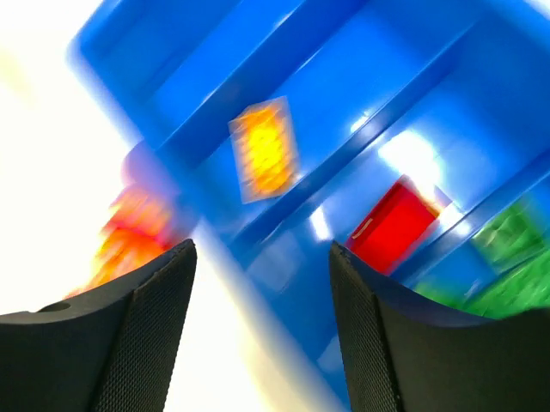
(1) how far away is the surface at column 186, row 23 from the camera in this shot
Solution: approximately 26.3cm
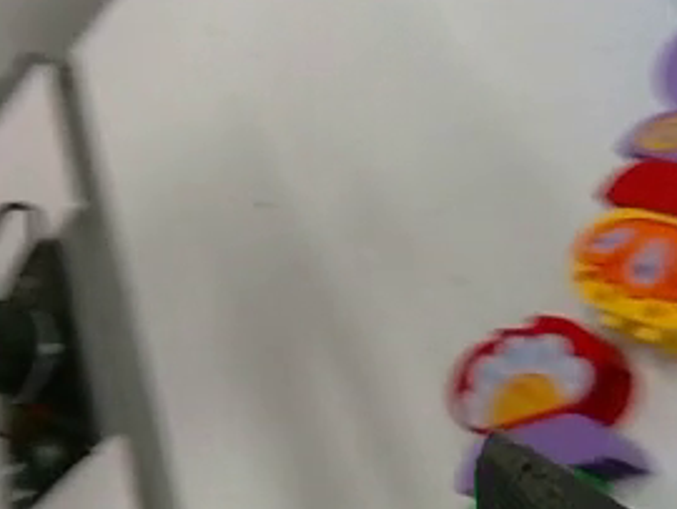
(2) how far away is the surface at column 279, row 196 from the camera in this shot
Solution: approximately 56.5cm
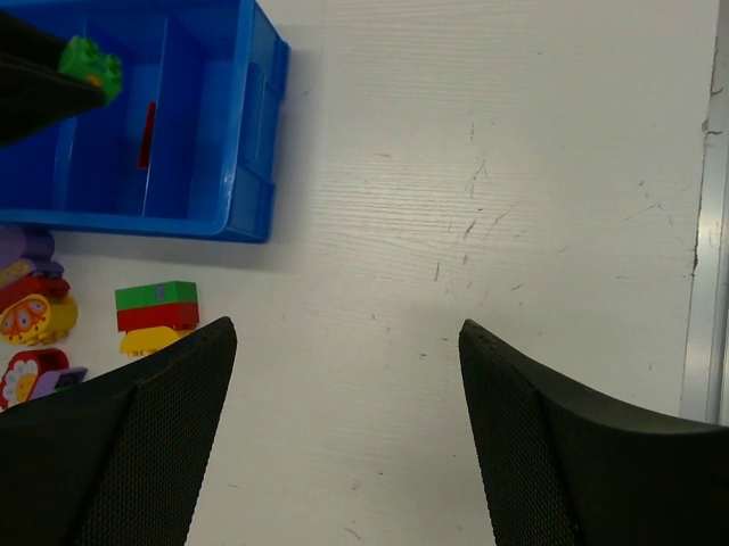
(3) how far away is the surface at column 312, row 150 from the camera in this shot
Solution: approximately 40.3cm
